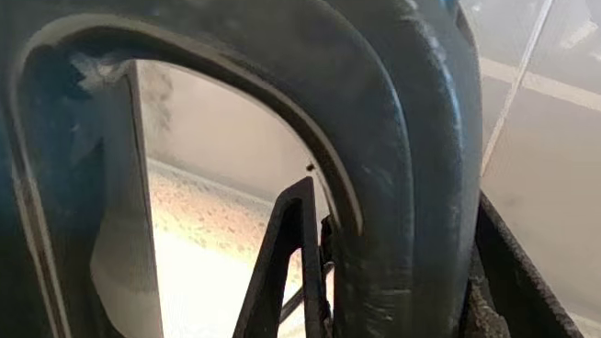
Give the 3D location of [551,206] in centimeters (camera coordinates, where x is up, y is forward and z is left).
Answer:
(-2.2, 33.7, -14.8)

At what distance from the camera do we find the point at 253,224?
0.373m

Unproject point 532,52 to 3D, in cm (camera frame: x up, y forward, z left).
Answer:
(6.1, 30.8, -12.2)

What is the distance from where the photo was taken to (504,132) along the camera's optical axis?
332mm

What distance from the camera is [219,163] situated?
39.9cm

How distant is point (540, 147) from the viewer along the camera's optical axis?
1.069 ft

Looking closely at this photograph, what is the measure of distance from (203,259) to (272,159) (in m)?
0.084

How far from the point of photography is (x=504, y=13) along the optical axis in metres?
0.305

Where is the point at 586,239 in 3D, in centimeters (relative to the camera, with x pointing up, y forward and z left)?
(-4.1, 33.6, -17.0)

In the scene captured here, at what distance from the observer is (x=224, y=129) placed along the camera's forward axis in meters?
0.395

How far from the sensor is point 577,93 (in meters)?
0.306

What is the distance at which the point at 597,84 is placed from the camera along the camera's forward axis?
30.0cm

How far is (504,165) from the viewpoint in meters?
0.339
